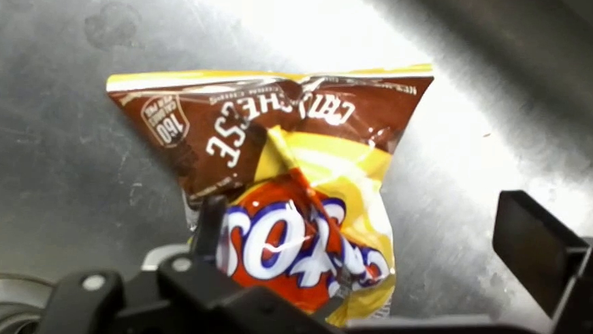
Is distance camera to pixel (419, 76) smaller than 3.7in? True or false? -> False.
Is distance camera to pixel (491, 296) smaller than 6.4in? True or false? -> False.
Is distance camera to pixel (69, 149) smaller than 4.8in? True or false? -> False.
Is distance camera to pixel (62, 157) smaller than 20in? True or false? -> True.
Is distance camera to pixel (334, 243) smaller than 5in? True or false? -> False.
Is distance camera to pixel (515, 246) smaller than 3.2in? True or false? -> False.
